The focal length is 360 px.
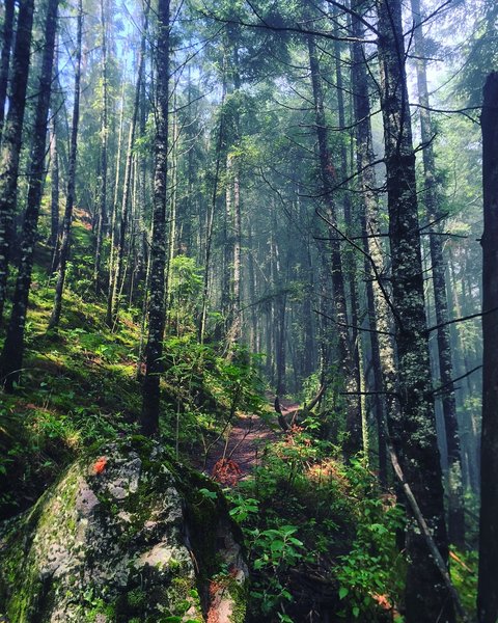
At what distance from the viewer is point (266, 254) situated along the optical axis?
3500 centimetres

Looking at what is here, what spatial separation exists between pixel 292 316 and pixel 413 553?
30.7 m

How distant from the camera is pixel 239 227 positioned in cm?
1925

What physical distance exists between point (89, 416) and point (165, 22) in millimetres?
9555

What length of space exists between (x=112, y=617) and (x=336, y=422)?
37.6 ft

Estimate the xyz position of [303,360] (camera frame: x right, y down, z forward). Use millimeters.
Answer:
(4102, 3712, 27438)

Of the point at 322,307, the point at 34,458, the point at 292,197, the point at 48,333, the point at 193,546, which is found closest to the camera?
the point at 193,546

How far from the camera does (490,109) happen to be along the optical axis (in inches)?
148

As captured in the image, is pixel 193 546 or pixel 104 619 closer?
pixel 104 619

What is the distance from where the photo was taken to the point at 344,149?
14.2 m

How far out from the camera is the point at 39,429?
6.00 metres

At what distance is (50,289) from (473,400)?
3050 cm

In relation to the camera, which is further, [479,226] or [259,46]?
[479,226]

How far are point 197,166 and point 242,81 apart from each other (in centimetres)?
641

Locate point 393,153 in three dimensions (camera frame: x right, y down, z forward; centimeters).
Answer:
(159, -174, 401)

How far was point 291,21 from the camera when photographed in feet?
42.2

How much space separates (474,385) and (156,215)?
138ft

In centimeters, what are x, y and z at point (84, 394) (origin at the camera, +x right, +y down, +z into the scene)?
(-401, 201, 888)

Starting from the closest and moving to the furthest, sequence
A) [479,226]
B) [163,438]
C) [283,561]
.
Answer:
[283,561], [163,438], [479,226]

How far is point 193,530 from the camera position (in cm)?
336

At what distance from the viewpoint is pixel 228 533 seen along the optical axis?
3629mm

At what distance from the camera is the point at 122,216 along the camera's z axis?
13.8 meters

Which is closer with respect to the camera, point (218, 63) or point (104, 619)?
point (104, 619)
